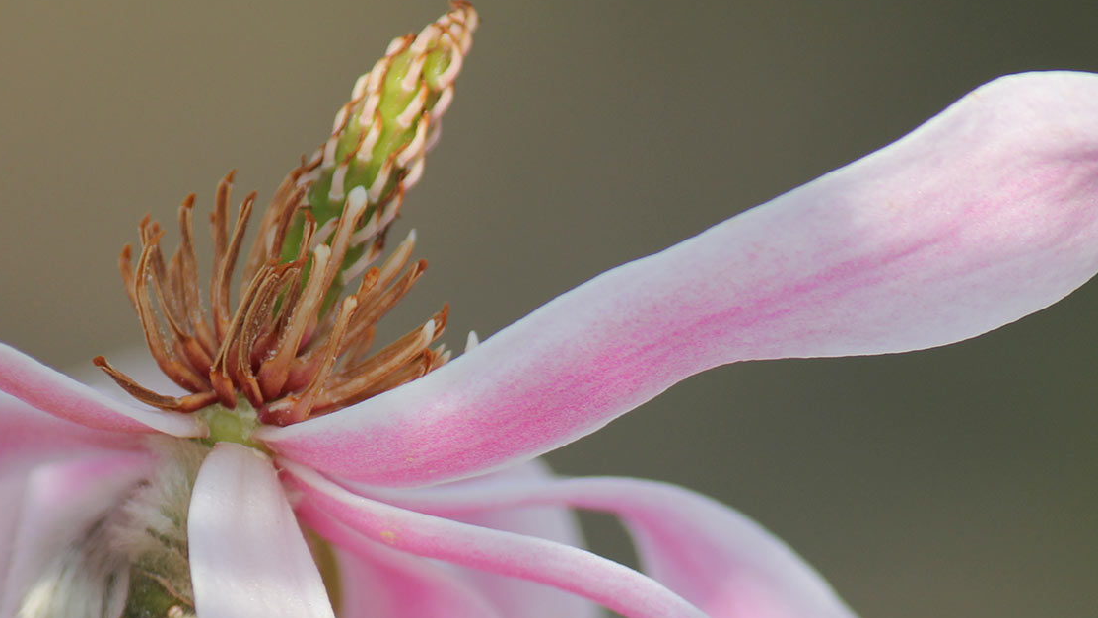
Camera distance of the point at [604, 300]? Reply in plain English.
From the viewpoint of this photo, the point at [604, 300] is 8.2 centimeters away.
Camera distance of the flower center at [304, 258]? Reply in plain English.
From the viewpoint of this photo, the flower center at [304, 258] is 9.9 centimeters away.
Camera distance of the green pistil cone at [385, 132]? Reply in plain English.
From the viewpoint of this photo, the green pistil cone at [385, 132] is 10.3 centimeters away.
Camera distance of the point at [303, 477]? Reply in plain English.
From the viewpoint of this photo, the point at [303, 477] is 9.1 centimeters away.
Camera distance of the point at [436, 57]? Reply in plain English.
From the viewpoint of this photo, the point at [436, 57] is 10.3 centimeters away.
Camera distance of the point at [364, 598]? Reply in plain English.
From the viewpoint of this photo, the point at [364, 598] is 10.4 centimeters away.
